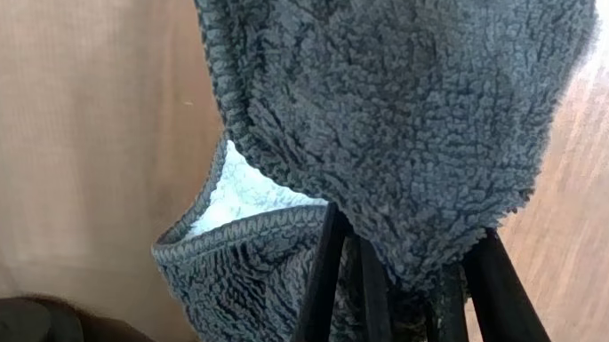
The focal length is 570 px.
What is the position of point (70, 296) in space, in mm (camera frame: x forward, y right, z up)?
(516, -204, -111)

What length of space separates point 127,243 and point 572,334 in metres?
0.39

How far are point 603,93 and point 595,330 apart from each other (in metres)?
0.21

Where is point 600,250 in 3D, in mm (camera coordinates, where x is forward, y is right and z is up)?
(446, 243, -65)

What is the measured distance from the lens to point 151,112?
0.45 metres

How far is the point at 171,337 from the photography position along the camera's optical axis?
517mm

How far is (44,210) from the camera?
49.1cm

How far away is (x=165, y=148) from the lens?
458 millimetres

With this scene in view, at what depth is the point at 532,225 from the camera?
1.460ft

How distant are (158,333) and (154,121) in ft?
0.64

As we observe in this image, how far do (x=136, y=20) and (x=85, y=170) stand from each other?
0.421 feet

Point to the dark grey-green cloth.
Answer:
(396, 58)

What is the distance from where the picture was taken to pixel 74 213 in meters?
0.49

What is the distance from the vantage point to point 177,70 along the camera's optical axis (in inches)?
17.13

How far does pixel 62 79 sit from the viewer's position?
0.45 metres
